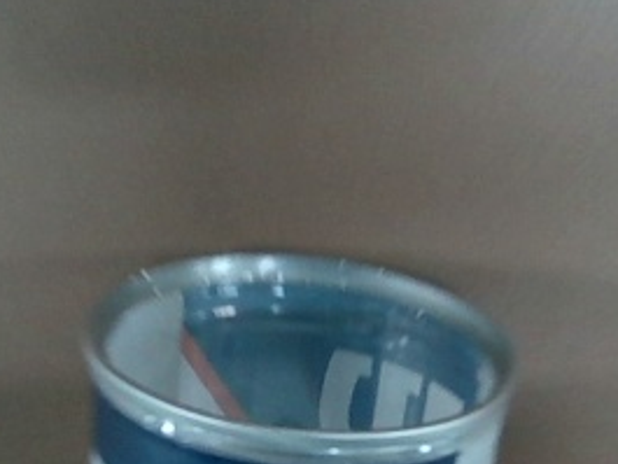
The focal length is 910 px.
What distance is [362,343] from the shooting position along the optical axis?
195mm

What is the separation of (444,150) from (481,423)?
0.191ft

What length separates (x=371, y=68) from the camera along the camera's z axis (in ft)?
0.609

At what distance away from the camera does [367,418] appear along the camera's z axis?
19.6cm

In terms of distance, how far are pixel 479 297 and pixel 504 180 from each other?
0.087 feet

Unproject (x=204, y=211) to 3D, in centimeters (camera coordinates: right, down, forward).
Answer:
(-2.2, -0.4, 19.7)

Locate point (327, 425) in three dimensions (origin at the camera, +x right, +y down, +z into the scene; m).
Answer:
(0.004, 0.043, 0.198)

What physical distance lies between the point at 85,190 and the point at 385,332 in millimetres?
71

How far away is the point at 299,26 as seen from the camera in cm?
18.5

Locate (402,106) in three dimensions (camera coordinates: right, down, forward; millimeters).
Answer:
(19, -25, 187)

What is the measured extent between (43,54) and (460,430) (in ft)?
0.367

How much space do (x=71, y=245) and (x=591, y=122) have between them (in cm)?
11.3

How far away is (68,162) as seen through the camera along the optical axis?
0.196 m

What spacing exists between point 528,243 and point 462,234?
14 millimetres

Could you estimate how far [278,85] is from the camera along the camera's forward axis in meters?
0.188

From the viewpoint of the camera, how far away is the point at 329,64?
0.611 feet

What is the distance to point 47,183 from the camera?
0.198m

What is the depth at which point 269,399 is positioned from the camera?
198 millimetres
